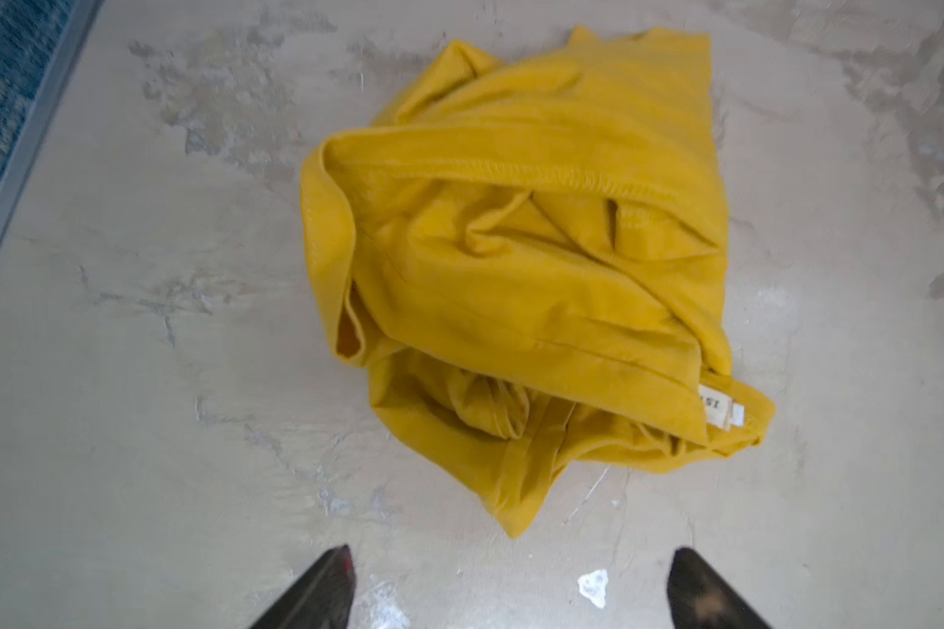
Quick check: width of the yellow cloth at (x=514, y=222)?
~17.3 cm.
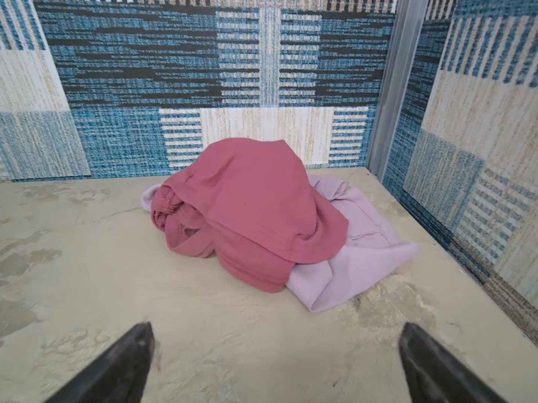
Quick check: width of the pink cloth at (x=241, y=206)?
~15.1 cm.
